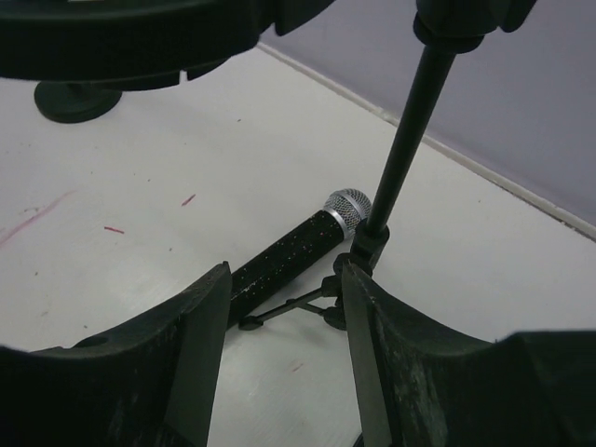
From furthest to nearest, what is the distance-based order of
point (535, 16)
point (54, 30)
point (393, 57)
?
1. point (393, 57)
2. point (535, 16)
3. point (54, 30)

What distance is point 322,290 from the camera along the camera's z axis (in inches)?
10.68

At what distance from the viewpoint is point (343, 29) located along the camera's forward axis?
47.3cm

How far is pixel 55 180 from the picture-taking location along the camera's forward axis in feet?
1.386

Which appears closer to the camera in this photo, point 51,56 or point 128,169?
point 51,56

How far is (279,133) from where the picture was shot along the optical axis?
1.554ft

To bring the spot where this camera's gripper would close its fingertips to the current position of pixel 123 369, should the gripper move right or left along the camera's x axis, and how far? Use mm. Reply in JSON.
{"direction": "left", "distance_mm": 23}

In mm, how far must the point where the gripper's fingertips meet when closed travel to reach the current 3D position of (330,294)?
126

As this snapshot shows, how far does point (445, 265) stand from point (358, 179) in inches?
5.52

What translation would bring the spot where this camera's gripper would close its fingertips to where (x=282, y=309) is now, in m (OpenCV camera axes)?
(-0.009, 0.050, 0.155)

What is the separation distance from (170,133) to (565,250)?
484 mm

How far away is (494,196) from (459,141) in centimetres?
8.5

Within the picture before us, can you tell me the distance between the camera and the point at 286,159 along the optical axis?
1.477 feet

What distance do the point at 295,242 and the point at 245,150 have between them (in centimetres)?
16.8

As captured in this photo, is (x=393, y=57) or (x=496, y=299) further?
(x=393, y=57)

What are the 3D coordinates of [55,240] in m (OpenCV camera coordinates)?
(-0.258, 0.016, 0.380)

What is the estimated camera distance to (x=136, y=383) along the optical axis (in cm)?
6.4

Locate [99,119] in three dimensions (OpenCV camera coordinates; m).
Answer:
(-0.265, -0.139, 0.477)

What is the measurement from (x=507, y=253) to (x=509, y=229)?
1.30 inches

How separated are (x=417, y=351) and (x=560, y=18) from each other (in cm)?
39.1

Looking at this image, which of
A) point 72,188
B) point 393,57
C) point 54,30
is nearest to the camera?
point 54,30

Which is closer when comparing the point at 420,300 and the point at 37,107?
the point at 420,300

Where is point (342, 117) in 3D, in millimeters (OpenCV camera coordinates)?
(56, -145, 493)

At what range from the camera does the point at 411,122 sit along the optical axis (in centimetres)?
13.5

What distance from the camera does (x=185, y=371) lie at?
0.090m

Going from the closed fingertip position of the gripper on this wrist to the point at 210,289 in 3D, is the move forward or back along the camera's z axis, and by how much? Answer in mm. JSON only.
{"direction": "back", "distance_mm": 33}

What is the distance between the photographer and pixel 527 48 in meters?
0.352
